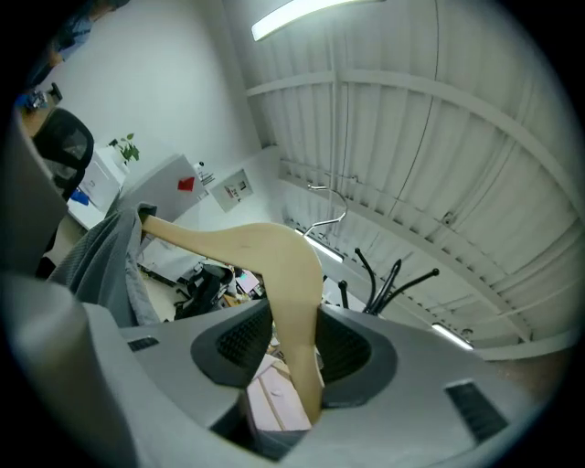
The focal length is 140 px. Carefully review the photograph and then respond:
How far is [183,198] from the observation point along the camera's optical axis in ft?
3.962

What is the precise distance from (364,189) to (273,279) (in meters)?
1.883

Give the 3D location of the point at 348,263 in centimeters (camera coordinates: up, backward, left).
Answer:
(-72.1, -295.3, -128.3)

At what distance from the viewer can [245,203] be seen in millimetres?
2295

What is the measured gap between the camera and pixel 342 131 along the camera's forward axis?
4.216 ft

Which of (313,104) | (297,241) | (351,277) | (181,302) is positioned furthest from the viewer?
(351,277)

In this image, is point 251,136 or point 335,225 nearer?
point 251,136

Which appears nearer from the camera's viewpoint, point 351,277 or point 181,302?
point 181,302

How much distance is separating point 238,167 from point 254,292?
2.341m

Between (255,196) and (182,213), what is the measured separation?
131.0 centimetres

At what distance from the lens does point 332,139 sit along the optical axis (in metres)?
1.453

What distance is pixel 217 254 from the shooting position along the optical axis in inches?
4.34

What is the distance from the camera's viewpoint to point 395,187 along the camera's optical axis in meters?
1.290

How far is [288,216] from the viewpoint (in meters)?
3.787

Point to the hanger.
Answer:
[274, 265]

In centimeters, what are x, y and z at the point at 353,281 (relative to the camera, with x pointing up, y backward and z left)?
(-123.9, -313.8, -151.3)

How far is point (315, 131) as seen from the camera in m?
1.517

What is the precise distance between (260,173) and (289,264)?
237.8cm
